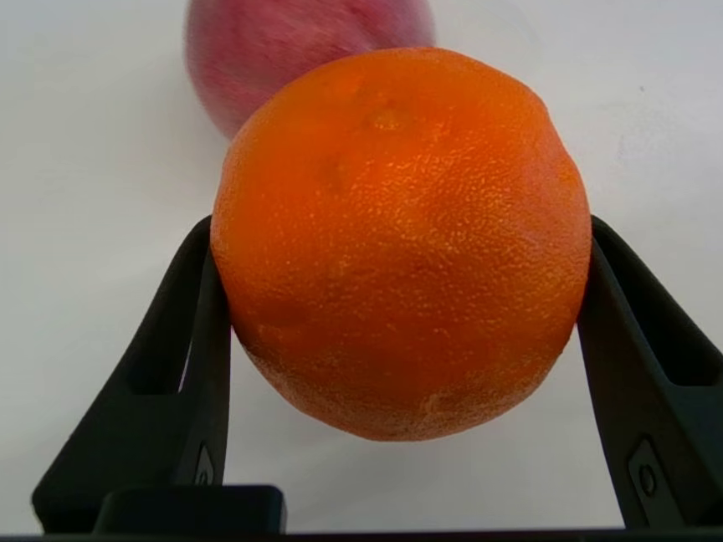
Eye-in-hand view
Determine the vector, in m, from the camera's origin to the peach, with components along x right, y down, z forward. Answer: -0.015, -0.058, 0.128
